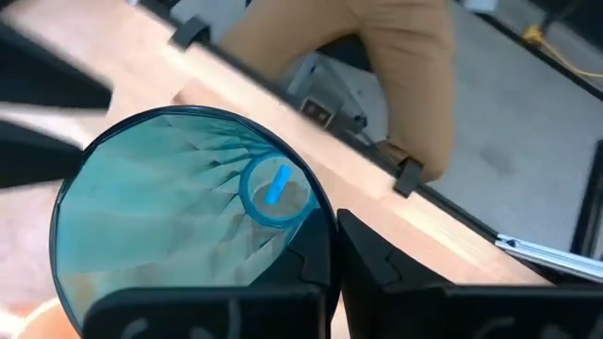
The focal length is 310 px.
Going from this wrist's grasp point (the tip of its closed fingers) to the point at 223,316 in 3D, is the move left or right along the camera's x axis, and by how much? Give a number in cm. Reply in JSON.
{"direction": "left", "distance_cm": 2.0}

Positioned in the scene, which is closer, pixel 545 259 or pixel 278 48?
pixel 545 259

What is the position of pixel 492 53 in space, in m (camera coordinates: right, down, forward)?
(1.013, -0.642, 1.624)

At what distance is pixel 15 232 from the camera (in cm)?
33.2

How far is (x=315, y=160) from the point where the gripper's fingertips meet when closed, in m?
0.312

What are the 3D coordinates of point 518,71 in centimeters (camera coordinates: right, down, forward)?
(115.6, -54.6, 162.4)

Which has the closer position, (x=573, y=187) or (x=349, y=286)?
(x=349, y=286)

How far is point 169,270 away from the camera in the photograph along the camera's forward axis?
131 millimetres

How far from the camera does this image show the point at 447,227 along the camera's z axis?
1.390 feet

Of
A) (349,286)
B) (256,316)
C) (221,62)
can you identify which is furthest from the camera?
(221,62)

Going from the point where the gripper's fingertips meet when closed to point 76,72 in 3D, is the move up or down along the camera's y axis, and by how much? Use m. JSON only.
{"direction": "up", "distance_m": 0.056}

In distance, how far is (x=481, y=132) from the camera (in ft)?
4.733

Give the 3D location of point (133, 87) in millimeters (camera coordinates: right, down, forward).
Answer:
(-229, -115, 406)

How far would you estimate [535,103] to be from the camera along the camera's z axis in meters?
1.578

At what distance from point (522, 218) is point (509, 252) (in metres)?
1.142

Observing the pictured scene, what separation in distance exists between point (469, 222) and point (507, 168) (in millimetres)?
1212

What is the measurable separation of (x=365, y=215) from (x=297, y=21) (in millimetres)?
490

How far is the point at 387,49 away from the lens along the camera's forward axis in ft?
2.355

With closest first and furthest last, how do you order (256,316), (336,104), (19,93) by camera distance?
1. (256,316)
2. (19,93)
3. (336,104)

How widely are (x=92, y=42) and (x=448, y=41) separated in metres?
0.722

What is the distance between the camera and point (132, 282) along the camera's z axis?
0.127 meters

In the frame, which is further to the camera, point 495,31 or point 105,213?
point 495,31

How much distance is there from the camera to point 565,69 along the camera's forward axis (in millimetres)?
1737

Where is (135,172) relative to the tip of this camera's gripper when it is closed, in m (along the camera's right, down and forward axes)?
(-0.084, -0.019, 0.023)

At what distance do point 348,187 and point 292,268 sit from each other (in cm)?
35.7

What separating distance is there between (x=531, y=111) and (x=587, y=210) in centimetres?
137.3

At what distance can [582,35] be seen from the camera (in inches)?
69.38
